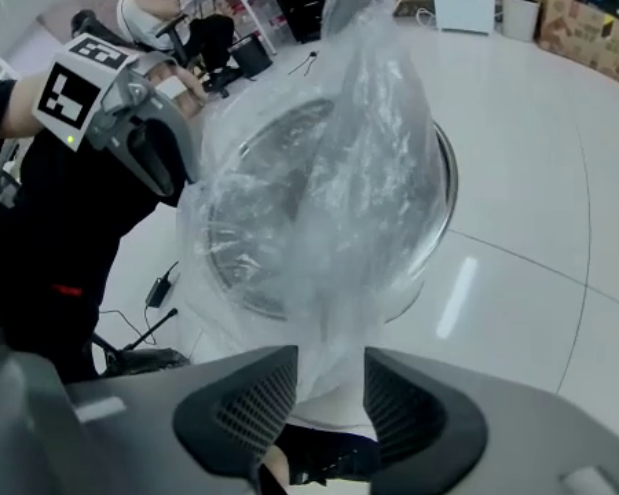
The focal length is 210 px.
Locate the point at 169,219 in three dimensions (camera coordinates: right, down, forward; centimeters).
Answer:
(-64.4, -12.8, 86.9)

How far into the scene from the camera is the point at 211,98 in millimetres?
1361

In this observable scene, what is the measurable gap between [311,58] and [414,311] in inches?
53.63

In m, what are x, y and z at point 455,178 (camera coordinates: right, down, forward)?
(0.105, -0.051, 0.124)

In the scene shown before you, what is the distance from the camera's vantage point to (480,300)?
1.003 feet

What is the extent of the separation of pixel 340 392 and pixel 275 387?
0.347 m

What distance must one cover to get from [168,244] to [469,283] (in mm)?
1023

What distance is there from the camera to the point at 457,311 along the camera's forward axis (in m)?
0.319

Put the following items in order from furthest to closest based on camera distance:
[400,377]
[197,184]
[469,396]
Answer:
[197,184] > [400,377] > [469,396]

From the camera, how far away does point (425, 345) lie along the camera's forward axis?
32.4 cm

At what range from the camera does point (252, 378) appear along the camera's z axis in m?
0.079

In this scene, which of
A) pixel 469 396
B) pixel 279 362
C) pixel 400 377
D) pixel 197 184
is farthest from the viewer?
pixel 197 184

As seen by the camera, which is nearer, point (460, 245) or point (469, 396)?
point (469, 396)

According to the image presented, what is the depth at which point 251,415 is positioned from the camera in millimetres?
78

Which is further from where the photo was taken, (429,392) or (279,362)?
(279,362)

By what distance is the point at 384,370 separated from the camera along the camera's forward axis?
0.277 ft

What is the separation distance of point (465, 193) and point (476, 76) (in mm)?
558

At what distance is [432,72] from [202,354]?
1.235 meters

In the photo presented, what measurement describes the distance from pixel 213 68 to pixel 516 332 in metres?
2.153

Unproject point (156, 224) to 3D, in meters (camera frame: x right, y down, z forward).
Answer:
(-0.765, -0.111, 0.920)

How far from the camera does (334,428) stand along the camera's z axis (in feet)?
1.058

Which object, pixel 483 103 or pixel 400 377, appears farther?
pixel 483 103

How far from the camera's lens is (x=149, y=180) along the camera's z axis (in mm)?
226
